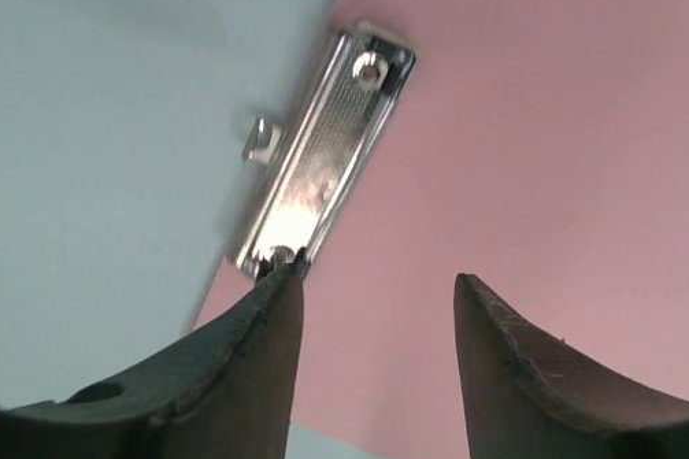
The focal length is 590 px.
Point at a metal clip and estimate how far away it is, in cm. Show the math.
Position in the image: (310, 152)
Opposite edges: (243, 272), (372, 24)
Apparent size = √((372 - 243)² + (272 - 24)²) = 280 px
True size ≈ 9.7 cm
Depth = focal length × true size / apparent size = 590 × 9.7 / 280 = 20.4 cm
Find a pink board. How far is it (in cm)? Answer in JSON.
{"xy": [652, 156], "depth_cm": 19.4}
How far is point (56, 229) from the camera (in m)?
0.214
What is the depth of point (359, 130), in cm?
19.3
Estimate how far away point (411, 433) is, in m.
0.248
